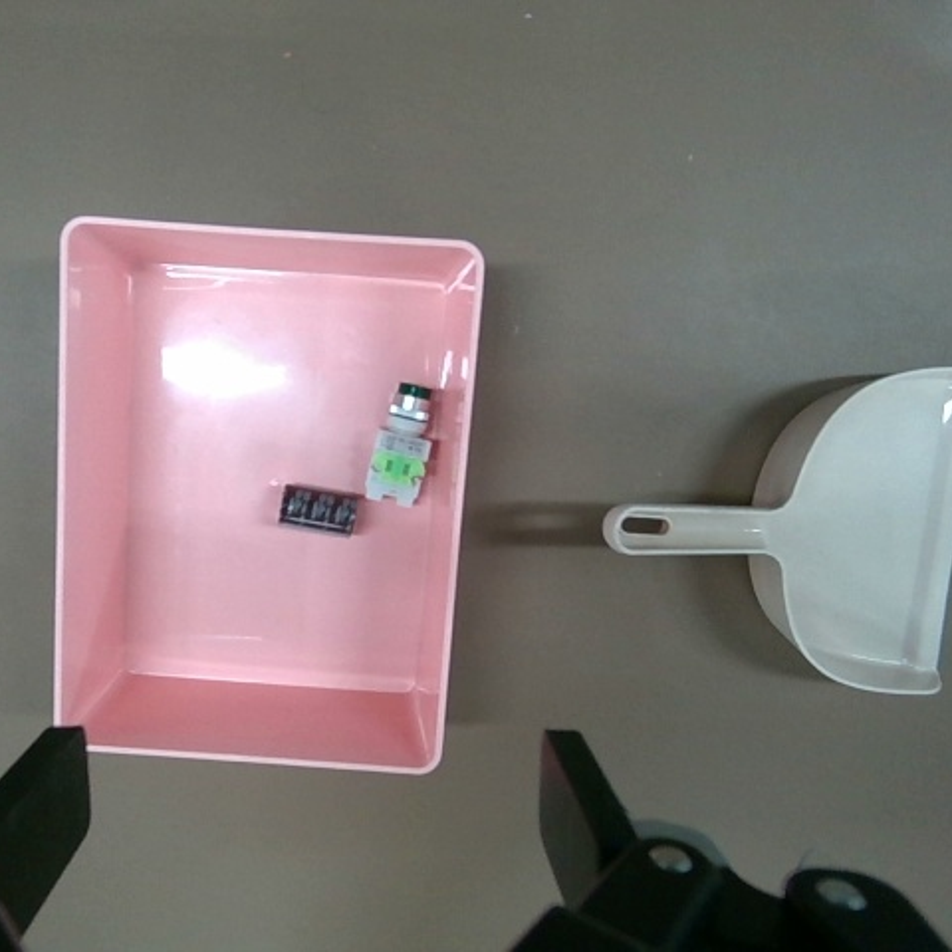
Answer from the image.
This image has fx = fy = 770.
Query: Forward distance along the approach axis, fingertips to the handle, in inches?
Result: 12.8 inches
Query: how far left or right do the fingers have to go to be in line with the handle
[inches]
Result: Right: 8.4 inches
